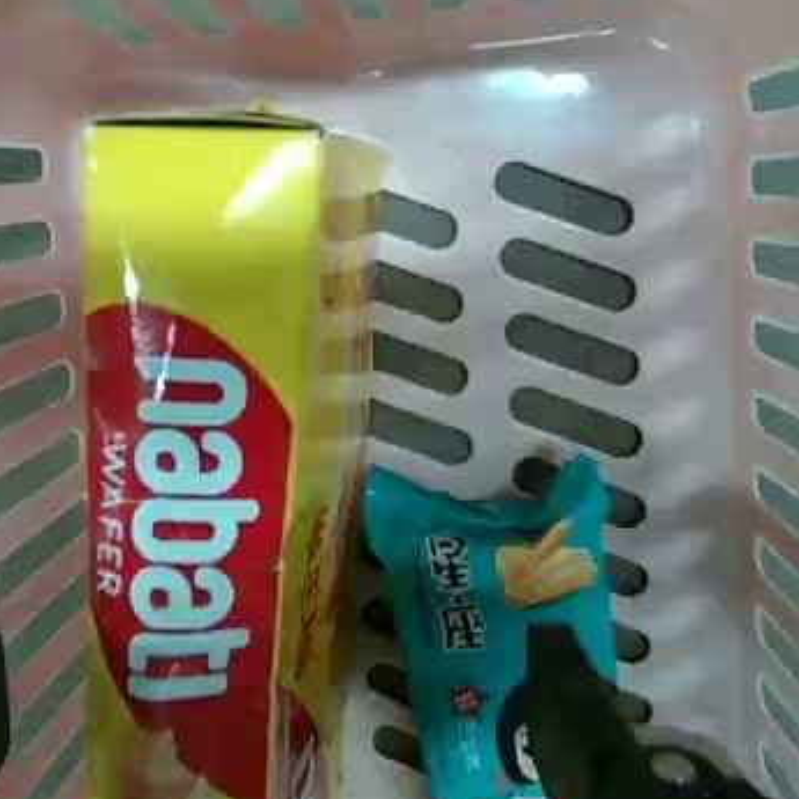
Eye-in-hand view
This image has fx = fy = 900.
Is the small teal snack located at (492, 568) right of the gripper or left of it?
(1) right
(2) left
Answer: (1) right
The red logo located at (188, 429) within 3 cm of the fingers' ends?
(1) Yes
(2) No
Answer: (2) No
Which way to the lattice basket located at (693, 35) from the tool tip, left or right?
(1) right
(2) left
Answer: (1) right
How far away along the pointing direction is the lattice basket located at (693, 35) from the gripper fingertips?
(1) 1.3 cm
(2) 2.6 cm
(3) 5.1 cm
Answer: (3) 5.1 cm
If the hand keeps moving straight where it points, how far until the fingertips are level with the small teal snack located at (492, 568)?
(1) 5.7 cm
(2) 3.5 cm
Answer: (2) 3.5 cm
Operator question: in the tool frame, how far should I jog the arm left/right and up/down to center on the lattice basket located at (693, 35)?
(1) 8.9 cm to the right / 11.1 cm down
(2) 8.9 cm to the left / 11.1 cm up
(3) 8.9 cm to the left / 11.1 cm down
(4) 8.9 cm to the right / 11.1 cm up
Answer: (4) 8.9 cm to the right / 11.1 cm up
